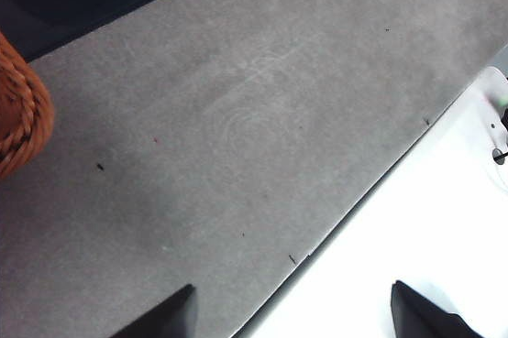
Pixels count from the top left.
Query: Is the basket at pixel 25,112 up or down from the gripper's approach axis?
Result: up
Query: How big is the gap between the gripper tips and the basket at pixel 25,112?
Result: 19.1 cm
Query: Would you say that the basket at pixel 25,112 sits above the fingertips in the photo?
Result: yes
